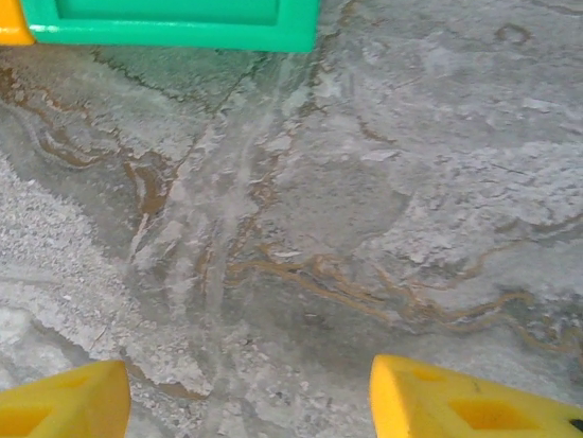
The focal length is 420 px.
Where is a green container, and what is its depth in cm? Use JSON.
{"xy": [181, 6], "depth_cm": 16.2}
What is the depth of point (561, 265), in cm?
15.8
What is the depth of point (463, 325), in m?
0.156
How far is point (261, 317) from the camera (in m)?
0.164
